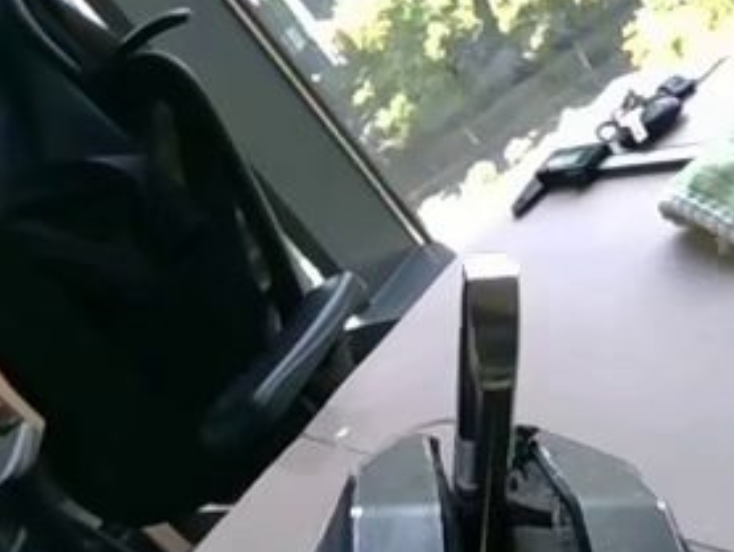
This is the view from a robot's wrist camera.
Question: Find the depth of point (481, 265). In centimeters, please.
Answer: 8.2cm

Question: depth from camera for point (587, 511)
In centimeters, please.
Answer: 7.7cm

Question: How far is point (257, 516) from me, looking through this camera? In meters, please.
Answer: 0.728m

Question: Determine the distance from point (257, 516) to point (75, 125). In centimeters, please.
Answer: 39.0cm

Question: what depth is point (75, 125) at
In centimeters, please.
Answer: 91.7cm

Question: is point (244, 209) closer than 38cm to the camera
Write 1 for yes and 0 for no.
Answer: 0

